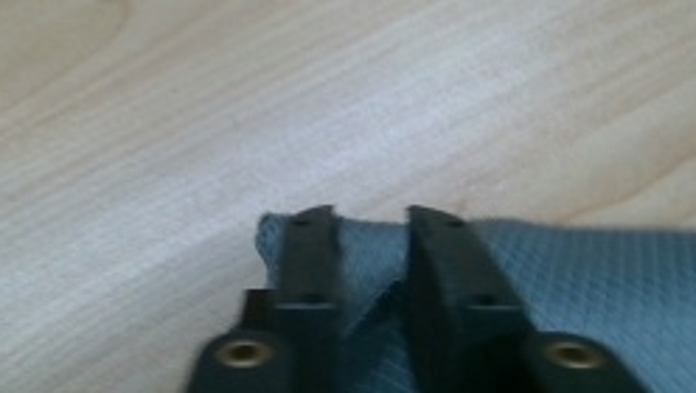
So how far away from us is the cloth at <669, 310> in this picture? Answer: Around 13.1 centimetres.
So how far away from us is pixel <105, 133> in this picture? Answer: Around 15.1 centimetres.
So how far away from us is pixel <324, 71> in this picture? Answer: Around 16.4 centimetres.
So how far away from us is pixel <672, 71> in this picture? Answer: Around 17.5 centimetres.
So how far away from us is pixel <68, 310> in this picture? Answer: Around 13.4 centimetres.
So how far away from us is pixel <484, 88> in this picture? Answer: Around 16.7 centimetres.
